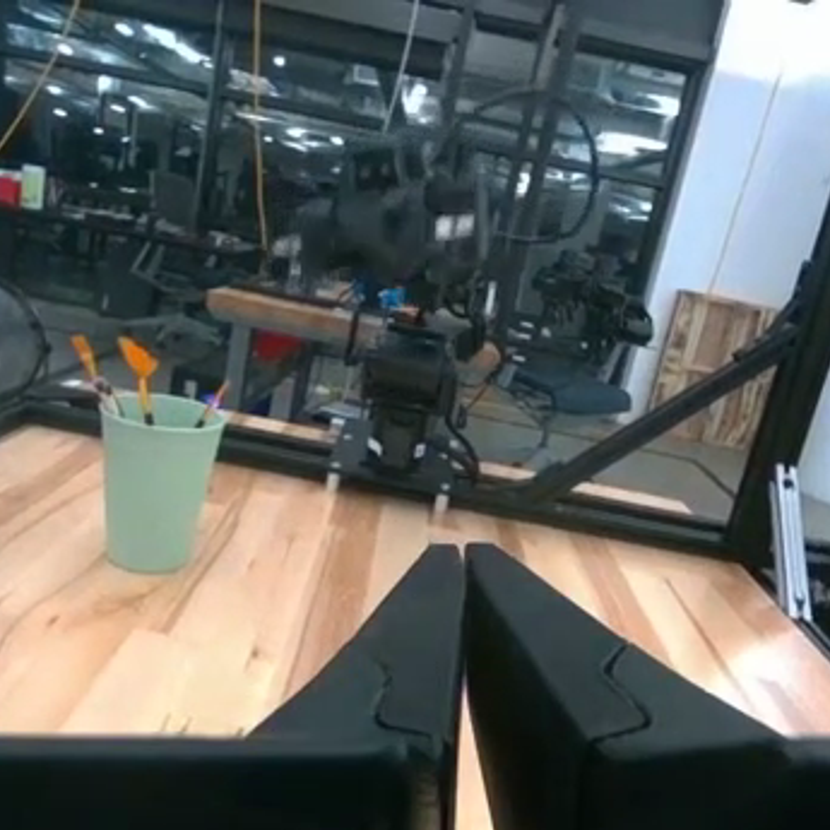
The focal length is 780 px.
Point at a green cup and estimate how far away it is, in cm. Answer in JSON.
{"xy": [159, 455], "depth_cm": 49.3}
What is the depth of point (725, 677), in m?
0.54
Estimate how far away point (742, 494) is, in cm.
76.4
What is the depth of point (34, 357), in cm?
307.0
